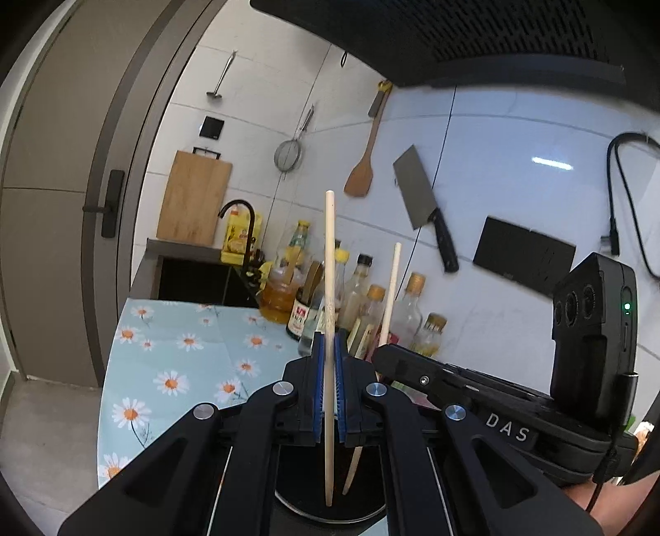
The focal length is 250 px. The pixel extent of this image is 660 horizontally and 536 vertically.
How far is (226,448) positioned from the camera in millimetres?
62

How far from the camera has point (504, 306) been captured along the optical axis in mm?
344

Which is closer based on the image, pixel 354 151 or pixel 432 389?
pixel 432 389

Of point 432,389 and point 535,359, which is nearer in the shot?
point 432,389

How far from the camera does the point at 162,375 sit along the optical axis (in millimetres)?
330

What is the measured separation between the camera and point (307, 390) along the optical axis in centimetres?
8.2

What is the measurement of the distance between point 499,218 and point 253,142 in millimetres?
985

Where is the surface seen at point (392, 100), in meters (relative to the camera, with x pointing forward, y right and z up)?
(0.572, 0.170, 0.487)

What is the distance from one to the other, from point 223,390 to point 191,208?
81.7cm

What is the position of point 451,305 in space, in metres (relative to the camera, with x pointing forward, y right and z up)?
(0.426, 0.216, -0.053)

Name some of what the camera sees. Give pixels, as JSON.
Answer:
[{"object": "wooden chopstick", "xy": [328, 264]}, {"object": "round dark holder", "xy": [363, 511]}]

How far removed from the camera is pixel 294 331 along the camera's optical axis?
606 mm

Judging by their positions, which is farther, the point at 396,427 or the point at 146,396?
the point at 146,396

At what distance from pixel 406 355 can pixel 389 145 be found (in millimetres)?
584

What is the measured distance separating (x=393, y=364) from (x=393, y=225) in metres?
0.453

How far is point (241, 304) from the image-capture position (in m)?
0.876

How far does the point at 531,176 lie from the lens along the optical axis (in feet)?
1.001

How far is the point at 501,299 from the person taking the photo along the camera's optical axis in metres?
0.350
